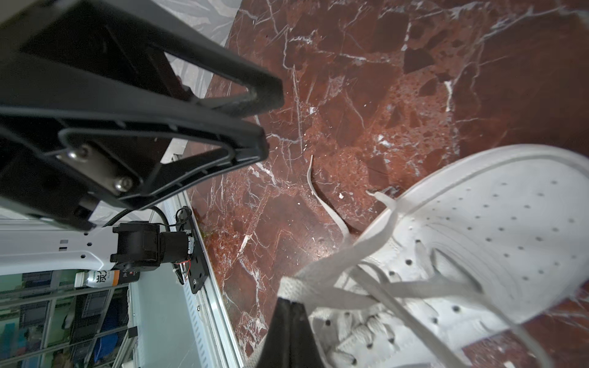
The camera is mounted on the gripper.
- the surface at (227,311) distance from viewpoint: 37 cm
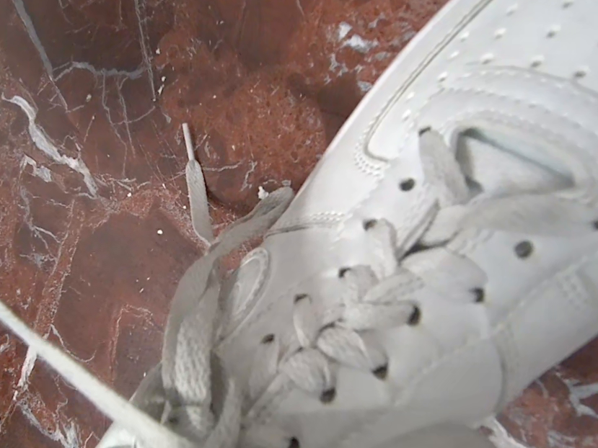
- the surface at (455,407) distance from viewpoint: 12 cm
